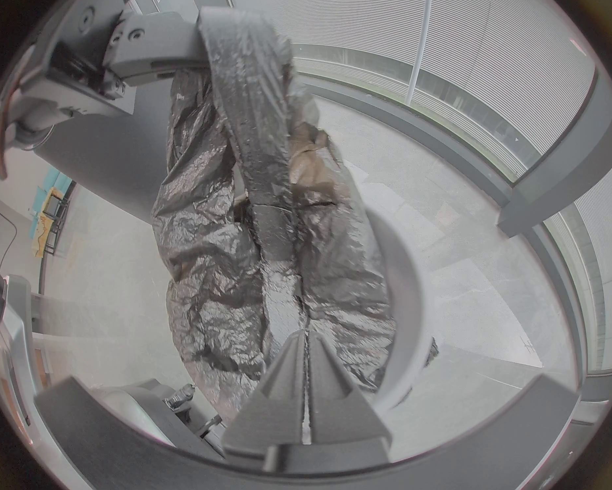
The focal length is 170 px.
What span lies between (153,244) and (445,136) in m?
1.001

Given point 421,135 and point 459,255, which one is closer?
point 459,255

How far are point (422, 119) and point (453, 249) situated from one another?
0.437 metres

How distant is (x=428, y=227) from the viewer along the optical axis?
359mm

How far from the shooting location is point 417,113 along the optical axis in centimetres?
42.1

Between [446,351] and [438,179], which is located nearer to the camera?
[446,351]

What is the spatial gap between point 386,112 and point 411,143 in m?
0.137

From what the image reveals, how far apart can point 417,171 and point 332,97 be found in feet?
1.475

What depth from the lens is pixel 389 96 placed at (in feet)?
1.479

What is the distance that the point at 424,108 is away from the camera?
0.394 meters

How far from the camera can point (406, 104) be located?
42.9 cm

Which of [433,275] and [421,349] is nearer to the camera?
[421,349]

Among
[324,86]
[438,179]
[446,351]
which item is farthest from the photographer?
[324,86]

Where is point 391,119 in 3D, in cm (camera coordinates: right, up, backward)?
(28.8, 41.7, -45.6)

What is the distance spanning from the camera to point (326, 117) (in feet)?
1.723

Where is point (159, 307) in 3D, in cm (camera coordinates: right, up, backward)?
(-41.2, -17.7, -37.1)

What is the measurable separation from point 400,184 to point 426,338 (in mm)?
414

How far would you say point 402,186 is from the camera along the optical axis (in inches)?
15.84

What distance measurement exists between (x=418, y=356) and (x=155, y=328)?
0.587 meters

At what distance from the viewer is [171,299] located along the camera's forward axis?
0.405 ft

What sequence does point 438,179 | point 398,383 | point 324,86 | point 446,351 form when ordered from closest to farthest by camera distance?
point 398,383 < point 446,351 < point 438,179 < point 324,86

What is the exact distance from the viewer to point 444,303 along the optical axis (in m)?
0.303

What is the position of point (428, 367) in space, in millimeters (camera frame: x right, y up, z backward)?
(262, -262, -267)
